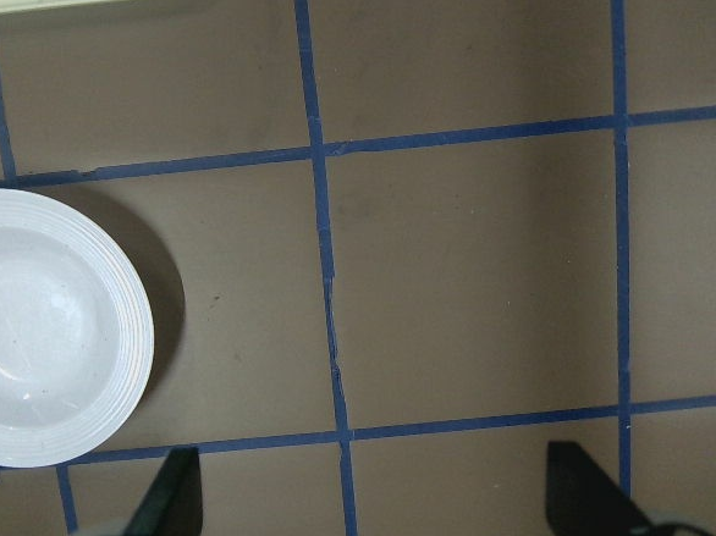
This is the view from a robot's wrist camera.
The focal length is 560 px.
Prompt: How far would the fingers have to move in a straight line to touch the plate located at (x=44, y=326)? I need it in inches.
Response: Roughly 15.4 inches.

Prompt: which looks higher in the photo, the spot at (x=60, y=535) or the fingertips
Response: The fingertips.

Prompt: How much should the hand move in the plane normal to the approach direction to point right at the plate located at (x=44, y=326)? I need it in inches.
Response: Left: 9.7 inches; down: 1.2 inches.

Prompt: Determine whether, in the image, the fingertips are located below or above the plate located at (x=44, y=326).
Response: Below.

